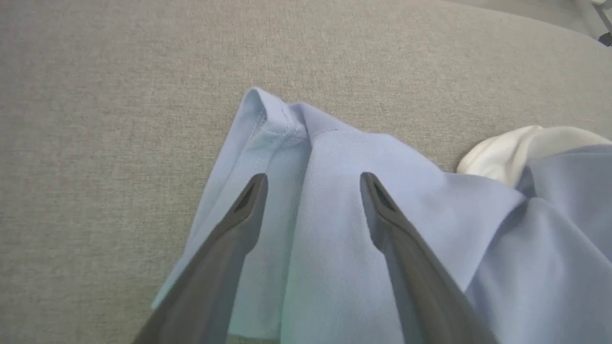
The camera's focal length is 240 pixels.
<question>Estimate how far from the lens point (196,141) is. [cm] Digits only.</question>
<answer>13.7</answer>
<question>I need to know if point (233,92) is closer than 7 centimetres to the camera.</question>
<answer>no</answer>
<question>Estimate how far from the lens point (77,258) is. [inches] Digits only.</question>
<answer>4.3</answer>
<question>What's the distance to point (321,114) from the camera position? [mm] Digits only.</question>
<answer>145</answer>
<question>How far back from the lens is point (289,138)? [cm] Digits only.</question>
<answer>14.1</answer>
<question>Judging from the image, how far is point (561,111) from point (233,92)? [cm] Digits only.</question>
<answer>31.8</answer>
